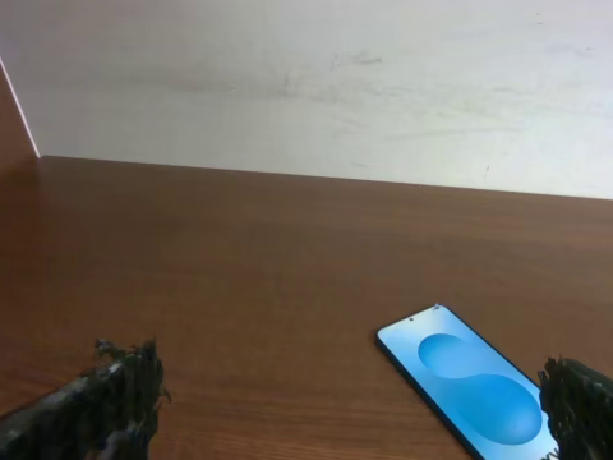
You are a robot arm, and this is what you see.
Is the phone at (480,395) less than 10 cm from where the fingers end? No.
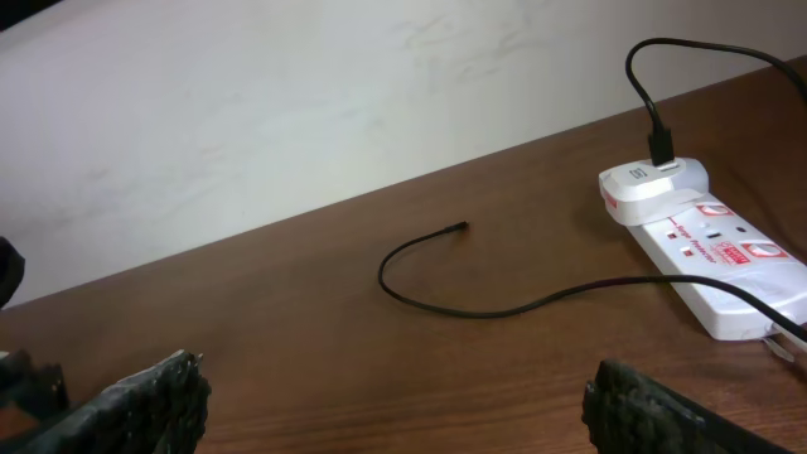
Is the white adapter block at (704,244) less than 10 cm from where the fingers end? No.
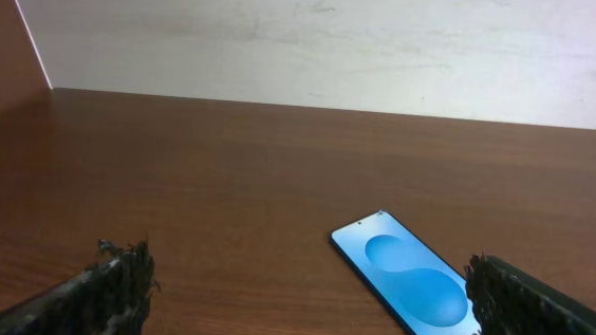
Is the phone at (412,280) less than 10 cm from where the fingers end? No.
